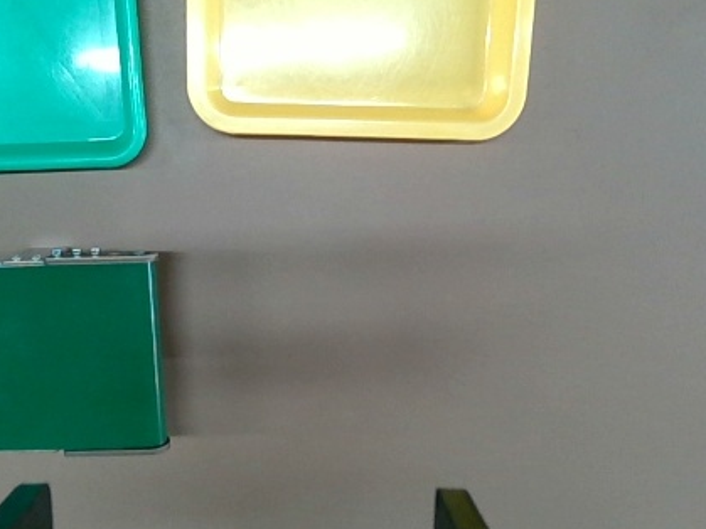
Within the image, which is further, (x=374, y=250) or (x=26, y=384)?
(x=374, y=250)

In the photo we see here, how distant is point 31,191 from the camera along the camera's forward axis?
1.700 ft

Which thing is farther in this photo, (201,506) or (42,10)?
(201,506)

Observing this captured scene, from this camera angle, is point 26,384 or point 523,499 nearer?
point 26,384

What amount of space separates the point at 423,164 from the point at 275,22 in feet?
0.545

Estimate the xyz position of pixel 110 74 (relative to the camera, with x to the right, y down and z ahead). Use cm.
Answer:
(-19.5, -15.3, 50.8)

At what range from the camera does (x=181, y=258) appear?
21.37 inches

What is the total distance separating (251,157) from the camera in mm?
533

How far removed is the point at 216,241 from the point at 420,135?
188 millimetres

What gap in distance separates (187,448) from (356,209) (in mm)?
262

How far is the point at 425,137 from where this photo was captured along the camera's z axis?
52.7 centimetres

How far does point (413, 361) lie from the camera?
58.2 cm

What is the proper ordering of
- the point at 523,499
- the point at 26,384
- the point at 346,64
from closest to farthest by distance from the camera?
the point at 26,384 → the point at 346,64 → the point at 523,499

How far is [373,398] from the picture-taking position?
585 mm

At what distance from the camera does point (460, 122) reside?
532 mm

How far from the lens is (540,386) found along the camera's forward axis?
1.968ft

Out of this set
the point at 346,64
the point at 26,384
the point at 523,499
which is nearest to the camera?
the point at 26,384

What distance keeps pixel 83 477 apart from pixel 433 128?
434 millimetres

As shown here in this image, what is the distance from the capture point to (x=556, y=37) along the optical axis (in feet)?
1.779

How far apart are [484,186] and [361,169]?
10.5 centimetres

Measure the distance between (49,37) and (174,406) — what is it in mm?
326

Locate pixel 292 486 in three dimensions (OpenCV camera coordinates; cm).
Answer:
(-5.6, 20.3, 59.3)

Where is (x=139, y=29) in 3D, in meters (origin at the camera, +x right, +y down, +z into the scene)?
(-0.170, -0.186, 0.502)
